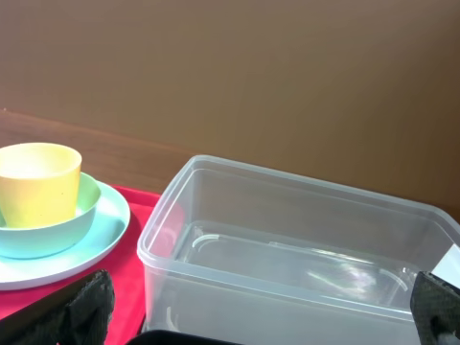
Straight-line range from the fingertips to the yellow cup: 31.1 cm.
